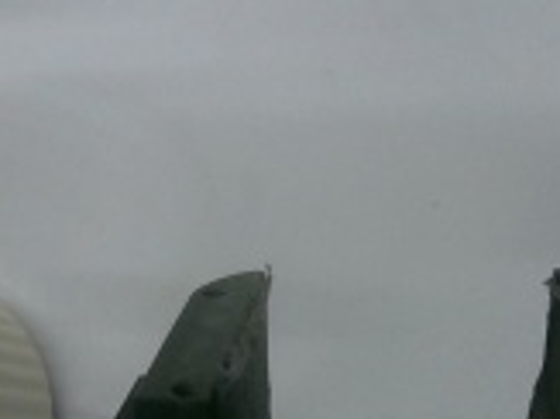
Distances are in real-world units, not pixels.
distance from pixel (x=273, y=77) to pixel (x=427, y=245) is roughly 61 millimeters
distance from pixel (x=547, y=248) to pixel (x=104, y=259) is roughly 111 millimeters
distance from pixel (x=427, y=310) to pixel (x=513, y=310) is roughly 20 millimeters
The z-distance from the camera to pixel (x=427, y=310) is 172 millimeters.
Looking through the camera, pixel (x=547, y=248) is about 169 millimeters away.
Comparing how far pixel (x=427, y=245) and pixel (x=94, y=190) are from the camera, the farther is pixel (x=94, y=190).
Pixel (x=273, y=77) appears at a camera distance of 200 millimeters.
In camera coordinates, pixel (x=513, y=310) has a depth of 167 millimeters.
